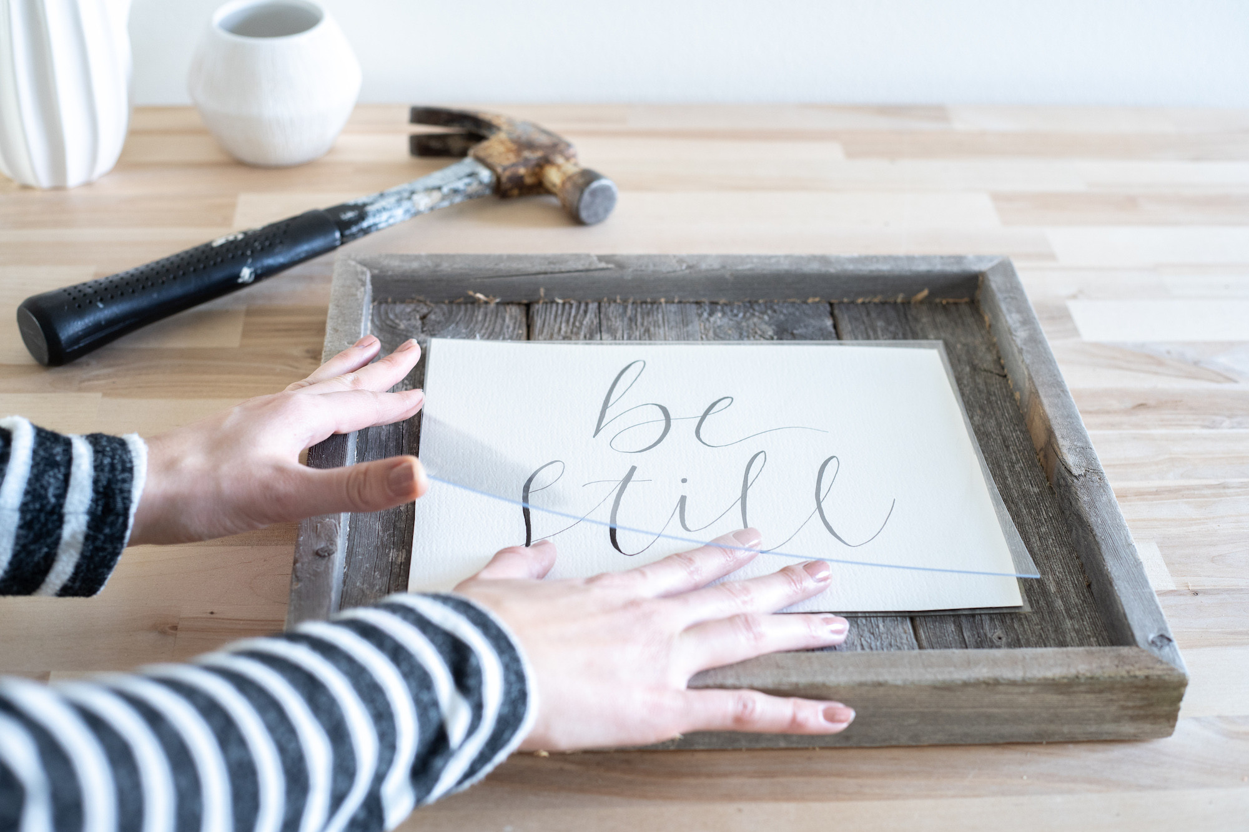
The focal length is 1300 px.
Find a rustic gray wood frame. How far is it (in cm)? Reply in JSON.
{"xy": [874, 673], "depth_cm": 53.1}
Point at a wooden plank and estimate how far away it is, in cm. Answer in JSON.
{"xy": [666, 275], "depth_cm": 70.4}
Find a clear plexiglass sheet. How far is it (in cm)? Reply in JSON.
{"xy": [714, 464], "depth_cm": 61.8}
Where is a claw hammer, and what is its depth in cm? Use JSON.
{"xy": [317, 233], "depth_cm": 73.9}
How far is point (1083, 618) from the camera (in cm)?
57.3
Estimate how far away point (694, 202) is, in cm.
83.7
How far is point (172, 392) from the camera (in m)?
0.681
